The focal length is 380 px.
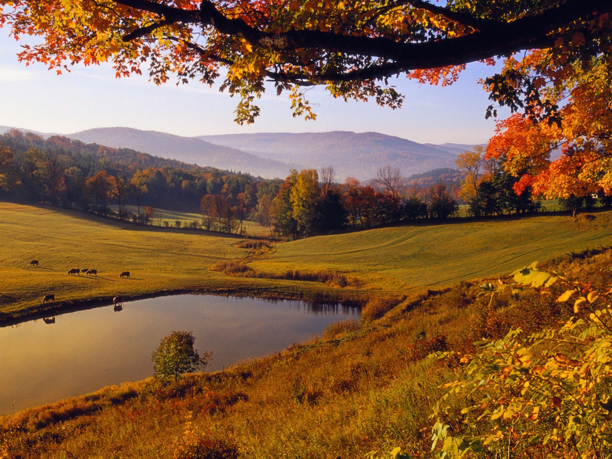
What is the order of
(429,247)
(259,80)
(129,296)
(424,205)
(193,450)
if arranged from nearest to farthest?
(259,80)
(193,450)
(129,296)
(429,247)
(424,205)

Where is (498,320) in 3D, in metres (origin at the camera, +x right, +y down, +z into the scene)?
(4.98, 2.35, 9.55)

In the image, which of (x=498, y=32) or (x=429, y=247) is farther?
(x=429, y=247)

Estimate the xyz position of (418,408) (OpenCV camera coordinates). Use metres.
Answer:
(1.59, 2.51, 5.23)

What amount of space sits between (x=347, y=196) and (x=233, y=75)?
74.0m

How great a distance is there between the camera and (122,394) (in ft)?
50.7

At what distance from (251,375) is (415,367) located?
9.54 m

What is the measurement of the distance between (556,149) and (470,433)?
14.8 metres

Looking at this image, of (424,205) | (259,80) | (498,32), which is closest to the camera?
(498,32)

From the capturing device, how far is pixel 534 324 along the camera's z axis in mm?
8208

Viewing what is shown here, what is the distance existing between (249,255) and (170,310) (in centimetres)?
2617

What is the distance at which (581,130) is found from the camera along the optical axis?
1231cm

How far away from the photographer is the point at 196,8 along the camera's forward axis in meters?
5.78

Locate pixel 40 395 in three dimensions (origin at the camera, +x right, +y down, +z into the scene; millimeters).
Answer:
(-12343, 7746, 17953)

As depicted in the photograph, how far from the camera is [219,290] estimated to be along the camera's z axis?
38.2 metres

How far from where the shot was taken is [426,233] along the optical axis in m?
55.9

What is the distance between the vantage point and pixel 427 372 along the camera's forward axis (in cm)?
708

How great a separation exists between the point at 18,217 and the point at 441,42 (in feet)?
290

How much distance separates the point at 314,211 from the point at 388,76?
2684 inches

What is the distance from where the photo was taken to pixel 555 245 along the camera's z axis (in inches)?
1472

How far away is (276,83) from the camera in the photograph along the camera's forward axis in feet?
19.0

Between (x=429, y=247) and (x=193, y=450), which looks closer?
(x=193, y=450)

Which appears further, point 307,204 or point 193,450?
point 307,204
